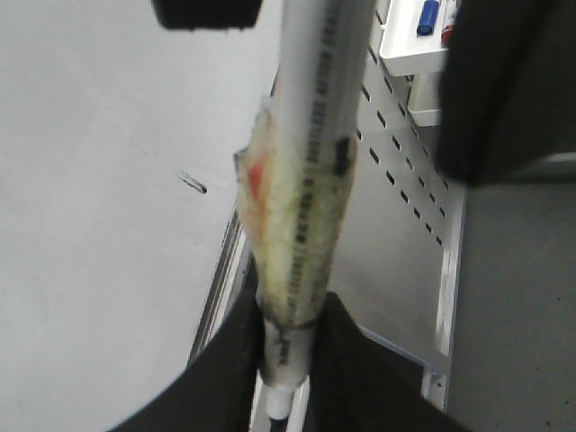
What depth would a depth sensor at the camera report for pixel (x=18, y=113)? (in centimeters) Round it. Answer in a sentence.
It's roughly 15cm from the lens.
Now find how far pixel (x=424, y=166) is from pixel (x=97, y=151). (in centimeters) Round it. Answer in a sentence.
I'd say 42cm.
Please identify which of pixel (x=97, y=151) and pixel (x=371, y=167) is nearest the camera. Answer in a sentence.
The nearer one is pixel (x=97, y=151).
the depth at pixel (x=424, y=166)? (in centimeters) Round it. Tell me briefly.
52cm from the camera.
In this photo, does pixel (x=494, y=324) lie less than 200cm from the point the shot was taken from? (yes/no)
Yes.
Need depth of pixel (x=135, y=179) from the camera. (in centimeters) Round it. Tell me briefly.
About 18cm.
What's the z-distance of pixel (x=475, y=226) from the camera? (in centimeters) Round it. Tell me briefly.
About 100cm from the camera.
